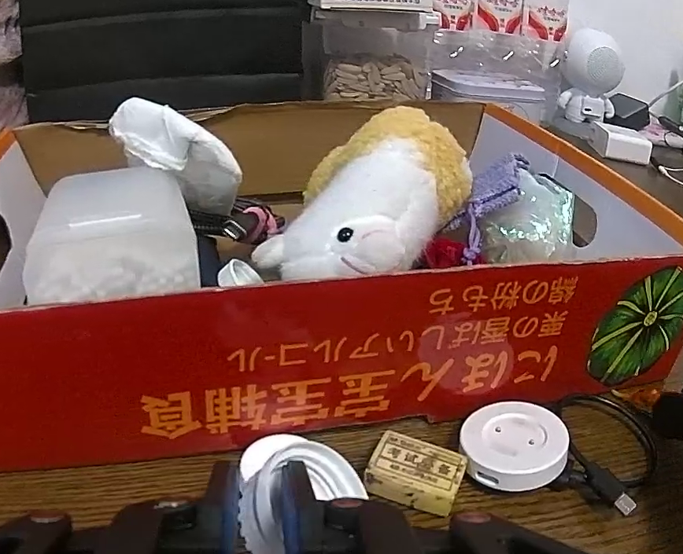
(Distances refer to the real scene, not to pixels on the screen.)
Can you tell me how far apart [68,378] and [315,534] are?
10.3cm

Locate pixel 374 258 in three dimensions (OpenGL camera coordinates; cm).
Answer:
(1.3, 0.7, -22.0)

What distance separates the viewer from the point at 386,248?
8.74 inches

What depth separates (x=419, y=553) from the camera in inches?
3.21

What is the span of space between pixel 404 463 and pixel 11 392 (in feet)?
0.429

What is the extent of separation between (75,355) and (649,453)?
22.0cm

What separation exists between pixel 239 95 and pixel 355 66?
109 millimetres

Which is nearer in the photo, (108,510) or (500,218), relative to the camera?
(108,510)

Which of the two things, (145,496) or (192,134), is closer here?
(145,496)

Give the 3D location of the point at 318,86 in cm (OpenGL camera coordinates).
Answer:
(-1.9, 18.6, -54.6)

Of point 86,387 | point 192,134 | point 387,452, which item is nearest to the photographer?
point 86,387

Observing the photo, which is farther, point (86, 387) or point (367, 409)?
point (367, 409)

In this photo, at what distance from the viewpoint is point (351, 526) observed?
0.326 feet

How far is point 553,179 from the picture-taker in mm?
337

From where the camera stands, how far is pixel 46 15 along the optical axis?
0.439 meters

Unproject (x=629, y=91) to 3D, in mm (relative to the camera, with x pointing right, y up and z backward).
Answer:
(402, 261, -711)

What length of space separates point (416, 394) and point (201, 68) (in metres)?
0.397

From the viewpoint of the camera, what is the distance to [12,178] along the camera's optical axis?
0.298 meters

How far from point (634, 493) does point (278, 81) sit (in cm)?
44.1

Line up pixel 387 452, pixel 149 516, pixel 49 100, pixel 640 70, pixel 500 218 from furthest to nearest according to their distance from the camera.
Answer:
pixel 640 70, pixel 49 100, pixel 500 218, pixel 387 452, pixel 149 516

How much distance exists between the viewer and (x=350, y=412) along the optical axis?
201 mm

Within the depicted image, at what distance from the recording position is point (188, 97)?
0.499 metres

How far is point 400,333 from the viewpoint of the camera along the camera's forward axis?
0.613 ft
